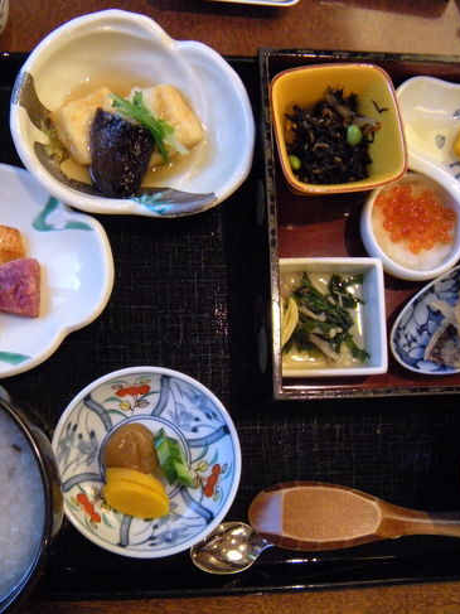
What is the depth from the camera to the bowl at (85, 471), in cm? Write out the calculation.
Edge pixels: (146, 366), (146, 559)
True span across the line of sight ≈ 12.1 cm
Span in pixels = 559 - 366 = 193 px
Focal length ≈ 830 px
Distance from the camera = focal length · true span / span in pixels = 830 · 12.1 / 193 = 52.0 cm
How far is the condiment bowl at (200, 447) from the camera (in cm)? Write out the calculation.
Edge pixels: (146, 366), (146, 559)
True span across the line of sight ≈ 12.1 cm
Span in pixels = 559 - 366 = 193 px
Distance from the camera = focal length · true span / span in pixels = 830 · 12.1 / 193 = 52.0 cm
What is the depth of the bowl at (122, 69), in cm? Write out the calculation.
Edge pixels: (9, 112), (252, 112)
True span across the line of sight ≈ 15.9 cm
Span in pixels = 252 - 9 = 243 px
Distance from the camera = focal length · true span / span in pixels = 830 · 15.9 / 243 = 54.3 cm
